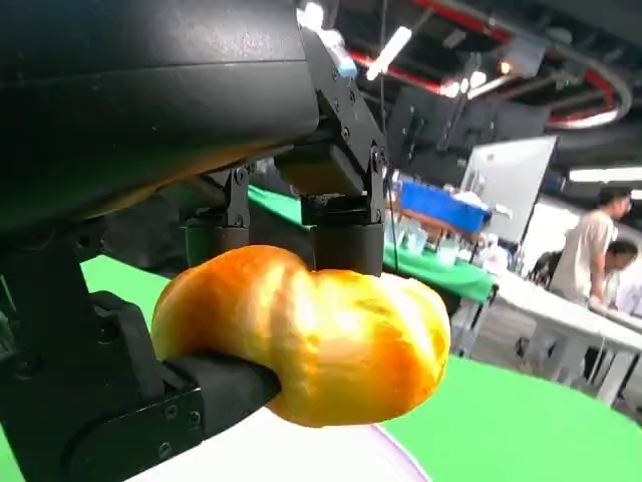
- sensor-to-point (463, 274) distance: 103.0 cm
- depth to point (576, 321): 127.2 cm
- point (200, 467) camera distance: 21.4 cm
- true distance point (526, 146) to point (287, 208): 101.6 cm
